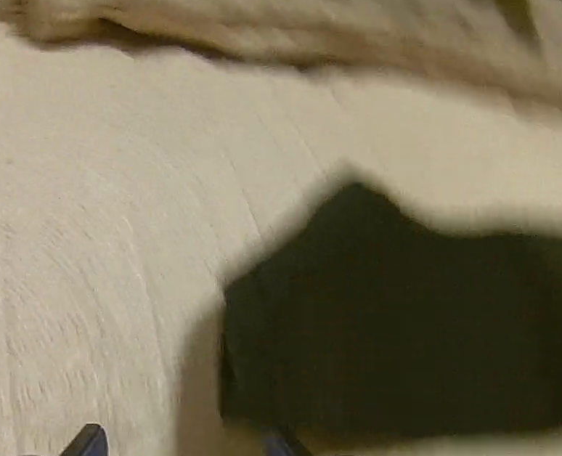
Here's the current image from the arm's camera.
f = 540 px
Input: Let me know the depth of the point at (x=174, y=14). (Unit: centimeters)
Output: roughly 42.0 centimeters
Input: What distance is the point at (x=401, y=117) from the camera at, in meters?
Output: roughly 0.500 meters
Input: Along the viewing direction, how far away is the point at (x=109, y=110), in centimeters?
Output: roughly 37.5 centimeters
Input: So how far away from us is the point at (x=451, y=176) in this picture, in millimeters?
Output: roughly 458 millimeters
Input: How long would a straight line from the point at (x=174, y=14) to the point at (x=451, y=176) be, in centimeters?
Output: roughly 26.8 centimeters
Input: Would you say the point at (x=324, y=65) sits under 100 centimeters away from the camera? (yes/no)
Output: yes
